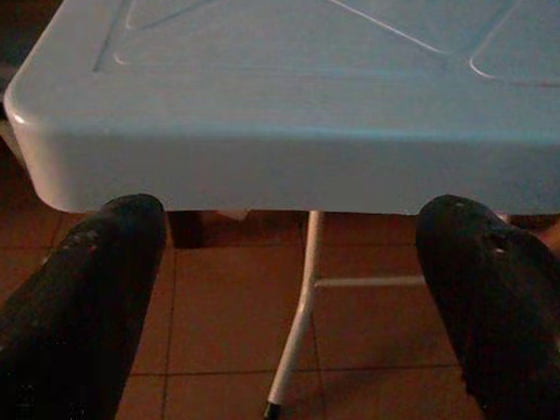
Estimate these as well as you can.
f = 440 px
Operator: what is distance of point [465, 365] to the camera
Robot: ~83 mm
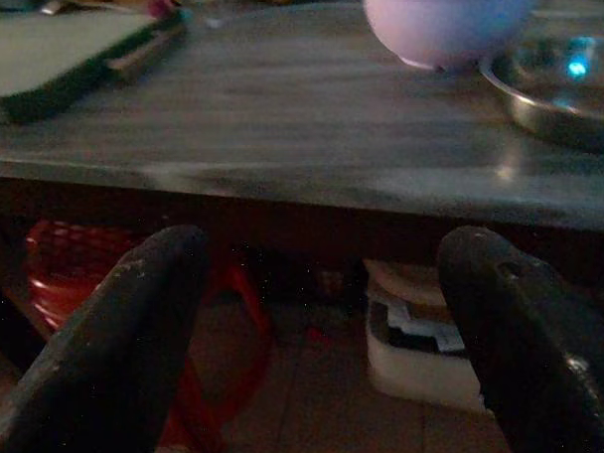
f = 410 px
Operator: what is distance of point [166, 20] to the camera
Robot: ~481 mm
